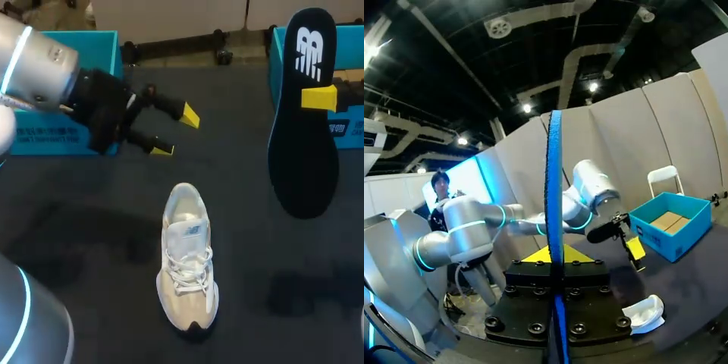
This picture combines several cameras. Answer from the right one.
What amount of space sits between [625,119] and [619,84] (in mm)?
3884

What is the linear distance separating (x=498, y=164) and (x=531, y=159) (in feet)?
1.762

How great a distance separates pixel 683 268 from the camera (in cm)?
36.9

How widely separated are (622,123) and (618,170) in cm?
63.4

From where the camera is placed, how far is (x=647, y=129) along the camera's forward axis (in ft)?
5.534

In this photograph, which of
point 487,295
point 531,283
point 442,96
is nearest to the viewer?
point 531,283

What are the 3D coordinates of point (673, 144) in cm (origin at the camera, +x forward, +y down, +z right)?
(156.6, -51.5, 165.0)

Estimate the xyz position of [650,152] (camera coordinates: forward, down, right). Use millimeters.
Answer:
(1741, -406, 1351)

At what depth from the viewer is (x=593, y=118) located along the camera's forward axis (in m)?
1.925

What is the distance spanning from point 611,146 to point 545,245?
1631mm

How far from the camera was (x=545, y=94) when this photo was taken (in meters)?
4.902

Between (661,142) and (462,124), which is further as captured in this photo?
(462,124)

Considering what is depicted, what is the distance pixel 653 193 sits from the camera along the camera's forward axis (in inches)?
70.36

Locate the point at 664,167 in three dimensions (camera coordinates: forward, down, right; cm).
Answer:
(169.9, -21.2, 157.5)

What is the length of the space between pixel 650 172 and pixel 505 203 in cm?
200.4

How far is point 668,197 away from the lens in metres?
0.739

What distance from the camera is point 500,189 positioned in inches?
82.71

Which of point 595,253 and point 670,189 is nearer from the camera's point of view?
point 595,253

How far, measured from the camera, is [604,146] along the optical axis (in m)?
1.938

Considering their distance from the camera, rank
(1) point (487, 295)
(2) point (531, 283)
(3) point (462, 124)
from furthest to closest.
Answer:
(3) point (462, 124), (1) point (487, 295), (2) point (531, 283)

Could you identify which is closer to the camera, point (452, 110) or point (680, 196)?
point (680, 196)

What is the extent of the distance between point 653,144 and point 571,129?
1.105m

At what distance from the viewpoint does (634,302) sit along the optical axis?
372mm
